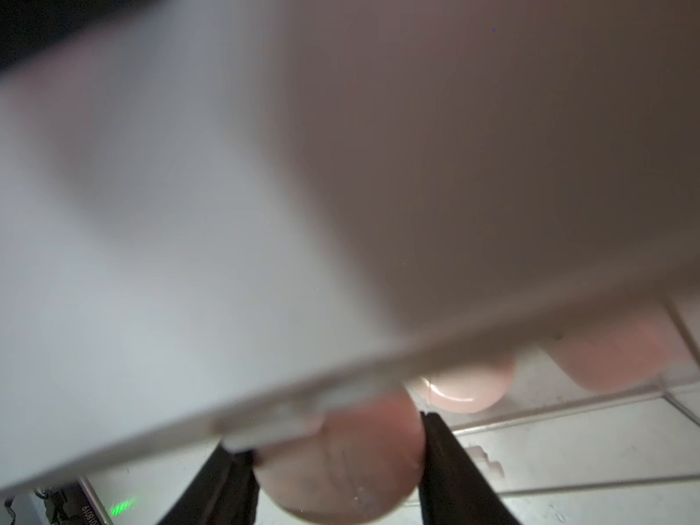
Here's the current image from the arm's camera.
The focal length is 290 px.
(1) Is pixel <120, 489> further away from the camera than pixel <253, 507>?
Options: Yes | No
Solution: Yes
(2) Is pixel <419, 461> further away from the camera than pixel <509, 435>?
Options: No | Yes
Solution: No
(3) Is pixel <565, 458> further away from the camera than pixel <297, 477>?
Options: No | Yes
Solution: Yes
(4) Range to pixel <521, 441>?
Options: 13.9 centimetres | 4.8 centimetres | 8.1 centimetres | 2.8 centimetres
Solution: 13.9 centimetres
